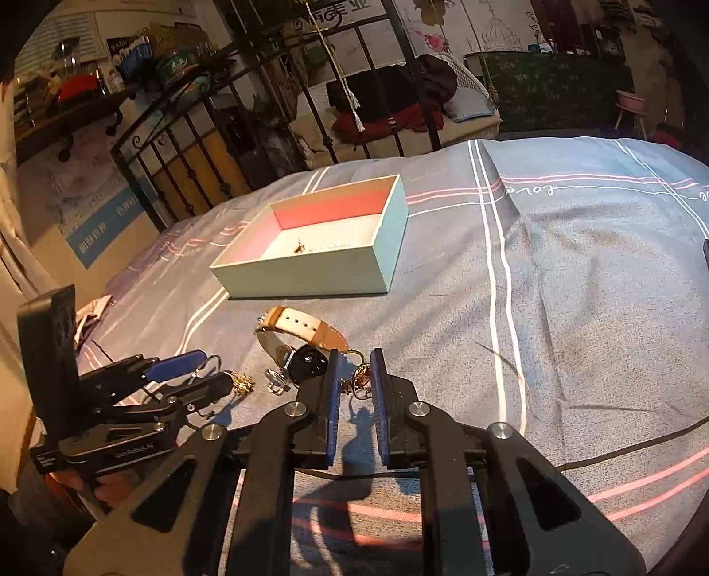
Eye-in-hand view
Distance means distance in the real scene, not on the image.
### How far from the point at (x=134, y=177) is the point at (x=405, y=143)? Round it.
134 cm.

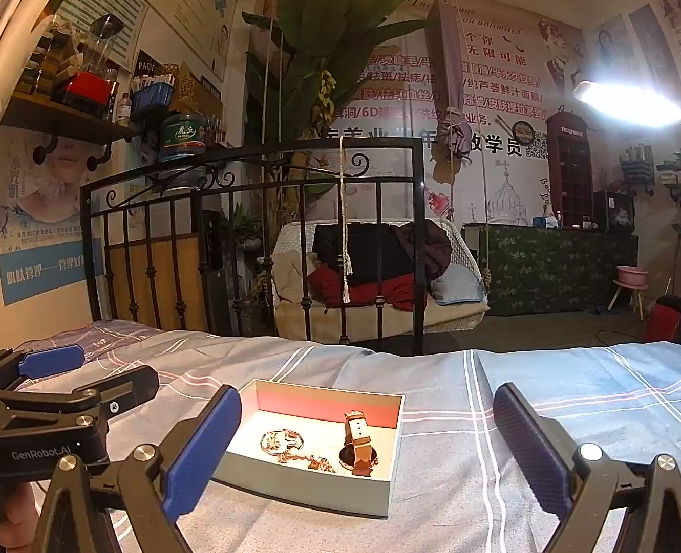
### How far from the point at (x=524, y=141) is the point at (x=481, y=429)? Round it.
304 cm.

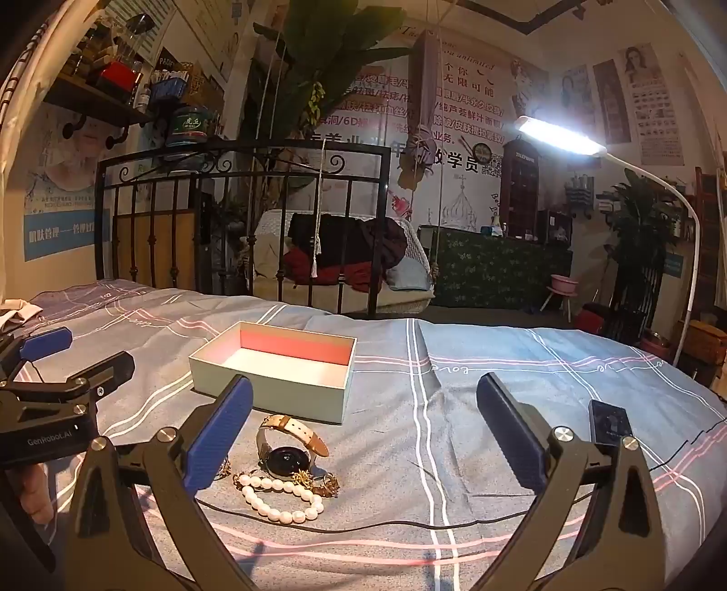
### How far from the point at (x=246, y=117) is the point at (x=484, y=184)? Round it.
259 cm.

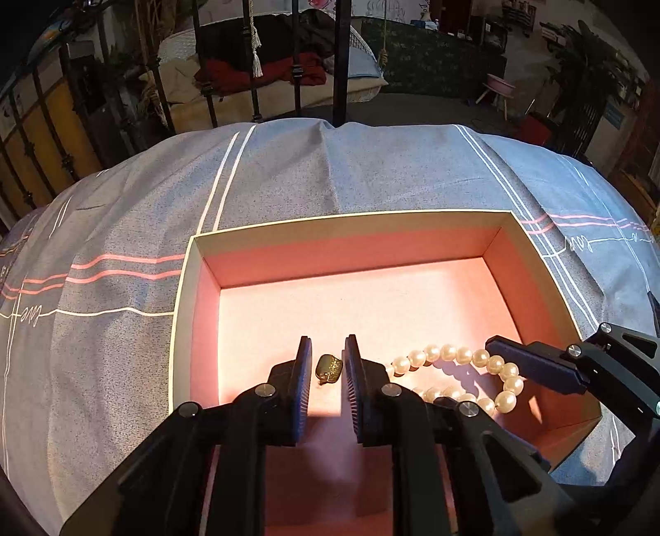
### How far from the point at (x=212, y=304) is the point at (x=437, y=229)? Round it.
14 cm.

